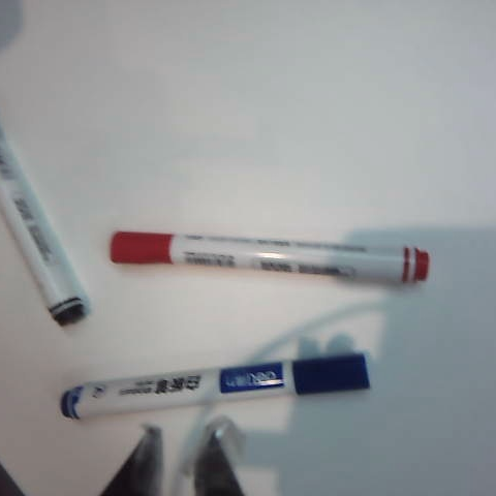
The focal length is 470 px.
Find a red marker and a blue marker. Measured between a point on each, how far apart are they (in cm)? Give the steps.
Red marker: pixel (405, 264), depth: about 19.8 cm
Blue marker: pixel (328, 374), depth: about 20.2 cm
Gap in the image plane: about 5.7 cm
Depth gap = 20.2 - 19.8 = 0.4 cm
Distance = sqrt(gap in the image plane^2 + depth gap^2) = sqrt(5.7^2 + 0.4^2) = 5.7 cm
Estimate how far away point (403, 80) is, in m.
0.216
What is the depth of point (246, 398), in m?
0.210
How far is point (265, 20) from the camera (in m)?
0.234
